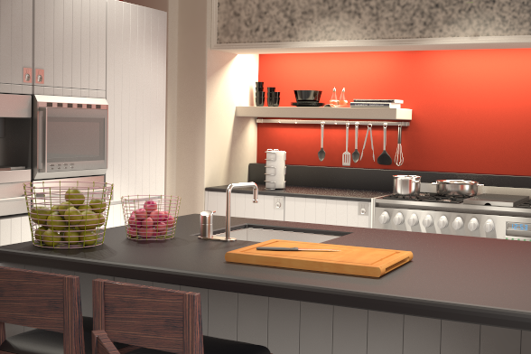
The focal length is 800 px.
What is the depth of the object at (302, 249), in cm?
286.0
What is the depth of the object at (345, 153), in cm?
649.7
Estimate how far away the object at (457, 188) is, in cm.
579.0
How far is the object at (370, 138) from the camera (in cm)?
637.3
